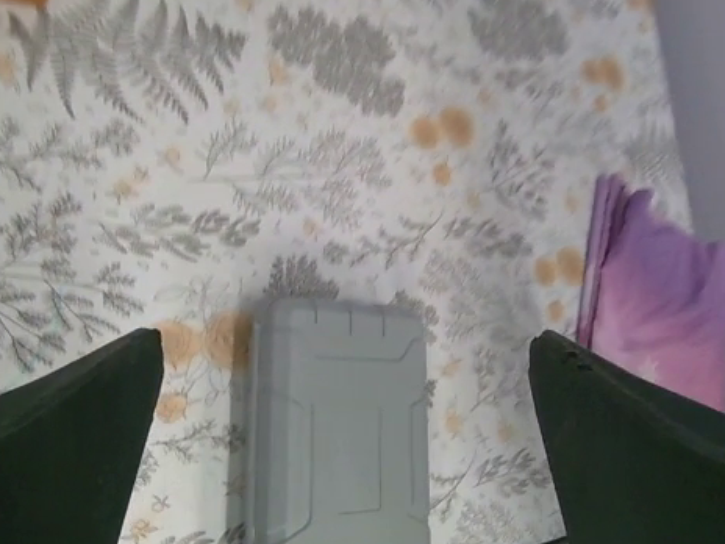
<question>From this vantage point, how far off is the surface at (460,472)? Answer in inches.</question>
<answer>18.8</answer>
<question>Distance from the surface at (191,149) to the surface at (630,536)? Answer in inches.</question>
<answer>14.5</answer>
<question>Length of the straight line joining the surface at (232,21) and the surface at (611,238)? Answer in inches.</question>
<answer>16.6</answer>
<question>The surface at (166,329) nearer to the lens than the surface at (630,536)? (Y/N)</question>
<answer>N.</answer>
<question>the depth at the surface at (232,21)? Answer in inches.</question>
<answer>17.3</answer>
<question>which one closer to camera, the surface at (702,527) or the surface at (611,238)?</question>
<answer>surface at (702,527)</answer>
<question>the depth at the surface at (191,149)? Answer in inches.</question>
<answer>15.9</answer>
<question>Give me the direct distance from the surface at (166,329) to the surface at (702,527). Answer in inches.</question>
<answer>13.4</answer>
